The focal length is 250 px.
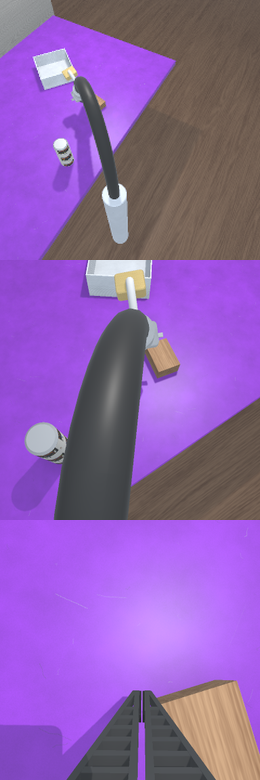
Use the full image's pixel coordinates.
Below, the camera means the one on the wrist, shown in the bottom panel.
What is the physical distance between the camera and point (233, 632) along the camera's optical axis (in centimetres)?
19.7

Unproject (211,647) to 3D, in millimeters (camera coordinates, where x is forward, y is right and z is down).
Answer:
(194, 65, -2)

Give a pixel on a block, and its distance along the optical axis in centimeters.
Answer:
[217,728], 15.4 centimeters

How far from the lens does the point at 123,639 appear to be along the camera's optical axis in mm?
189

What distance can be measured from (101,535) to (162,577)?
0.058 m

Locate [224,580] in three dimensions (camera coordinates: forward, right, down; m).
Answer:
(0.201, 0.078, -0.058)

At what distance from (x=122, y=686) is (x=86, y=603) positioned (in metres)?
0.068

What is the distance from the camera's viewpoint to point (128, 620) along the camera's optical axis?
19.1 cm

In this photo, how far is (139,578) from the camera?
19.5 cm

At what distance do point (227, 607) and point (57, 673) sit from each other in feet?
0.470

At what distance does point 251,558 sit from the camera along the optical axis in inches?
8.09

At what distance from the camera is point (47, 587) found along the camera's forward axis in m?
0.188

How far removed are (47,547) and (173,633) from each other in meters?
0.117

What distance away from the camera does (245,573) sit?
203 mm

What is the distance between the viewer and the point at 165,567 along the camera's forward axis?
19.8cm
